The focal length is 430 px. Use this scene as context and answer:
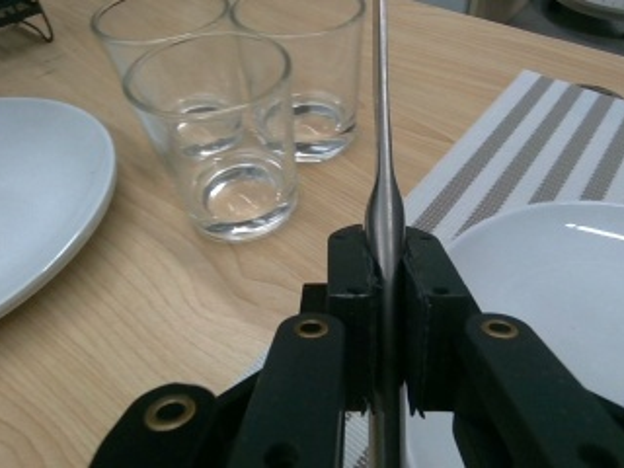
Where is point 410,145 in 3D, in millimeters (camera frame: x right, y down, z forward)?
(66, -59, 277)

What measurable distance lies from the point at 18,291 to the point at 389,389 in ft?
0.587

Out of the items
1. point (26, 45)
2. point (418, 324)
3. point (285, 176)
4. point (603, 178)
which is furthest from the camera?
point (26, 45)

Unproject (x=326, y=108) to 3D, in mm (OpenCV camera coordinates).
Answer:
(9, -74, 250)

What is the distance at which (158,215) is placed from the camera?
0.252 metres

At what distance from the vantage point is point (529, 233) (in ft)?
0.672

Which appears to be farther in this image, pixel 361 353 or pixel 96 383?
pixel 96 383

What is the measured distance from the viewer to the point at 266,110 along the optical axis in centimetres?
17.6

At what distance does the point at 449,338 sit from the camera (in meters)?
0.074

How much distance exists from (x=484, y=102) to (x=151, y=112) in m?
0.236

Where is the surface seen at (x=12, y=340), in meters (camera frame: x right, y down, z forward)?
(-0.139, 0.049, 0.206)

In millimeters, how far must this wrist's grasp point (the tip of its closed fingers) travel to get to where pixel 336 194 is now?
145

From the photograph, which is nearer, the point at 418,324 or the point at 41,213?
the point at 418,324

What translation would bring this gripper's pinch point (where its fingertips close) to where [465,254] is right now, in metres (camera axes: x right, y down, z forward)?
(0.056, 0.003, 0.086)

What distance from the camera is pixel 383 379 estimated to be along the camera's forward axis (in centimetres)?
8.5

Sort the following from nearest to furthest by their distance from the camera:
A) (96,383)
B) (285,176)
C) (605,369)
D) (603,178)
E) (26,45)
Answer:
(605,369) → (96,383) → (285,176) → (603,178) → (26,45)

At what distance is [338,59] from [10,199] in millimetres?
206

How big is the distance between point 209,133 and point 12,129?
19.6cm

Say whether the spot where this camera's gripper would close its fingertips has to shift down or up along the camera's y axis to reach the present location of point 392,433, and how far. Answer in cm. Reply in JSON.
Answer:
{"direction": "down", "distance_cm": 3.3}

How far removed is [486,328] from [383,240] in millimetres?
32

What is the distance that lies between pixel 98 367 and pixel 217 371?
0.175 ft

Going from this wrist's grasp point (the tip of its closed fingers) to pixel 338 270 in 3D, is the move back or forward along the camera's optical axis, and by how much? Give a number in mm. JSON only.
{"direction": "back", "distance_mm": 26}

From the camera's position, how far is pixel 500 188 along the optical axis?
246 millimetres

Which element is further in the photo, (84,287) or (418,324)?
(84,287)

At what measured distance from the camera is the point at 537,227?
206mm

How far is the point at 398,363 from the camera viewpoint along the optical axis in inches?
3.39

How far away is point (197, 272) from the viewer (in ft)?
0.732
